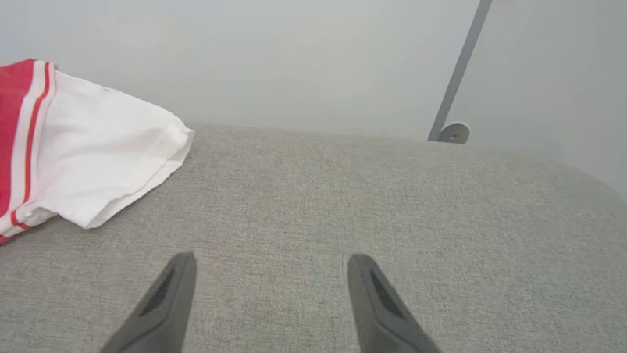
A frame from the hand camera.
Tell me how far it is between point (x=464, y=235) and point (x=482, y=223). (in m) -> 0.024 metres
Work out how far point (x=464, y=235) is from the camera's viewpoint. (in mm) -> 287 millimetres
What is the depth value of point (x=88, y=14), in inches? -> 17.4 inches
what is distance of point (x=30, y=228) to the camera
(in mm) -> 232 millimetres
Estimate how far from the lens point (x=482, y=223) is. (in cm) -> 30.1 centimetres
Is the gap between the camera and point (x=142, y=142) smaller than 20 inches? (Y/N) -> Y
